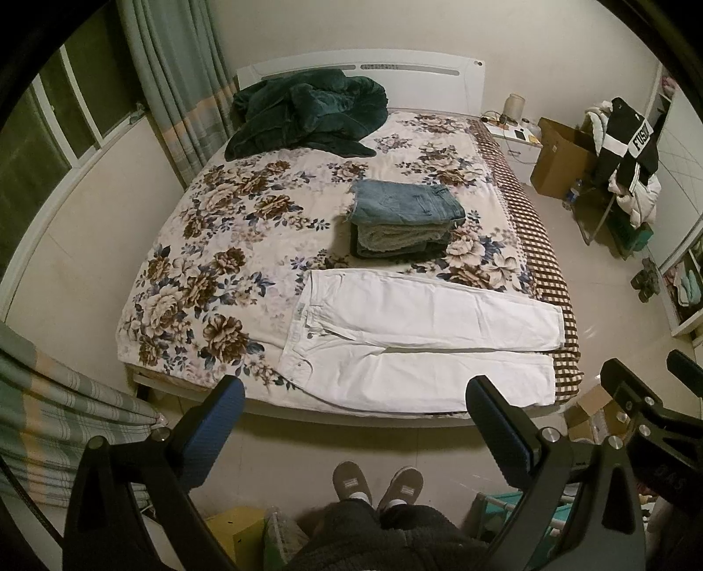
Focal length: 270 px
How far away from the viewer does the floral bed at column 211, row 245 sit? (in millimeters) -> It's roughly 952 millimeters from the lens.
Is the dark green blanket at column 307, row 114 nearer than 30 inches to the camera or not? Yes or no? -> No.
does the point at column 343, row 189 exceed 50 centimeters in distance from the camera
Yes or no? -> Yes.
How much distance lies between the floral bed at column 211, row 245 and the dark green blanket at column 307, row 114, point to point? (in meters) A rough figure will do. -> approx 0.81 meters
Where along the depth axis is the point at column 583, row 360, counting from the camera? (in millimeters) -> Looks like 1116 millimeters.
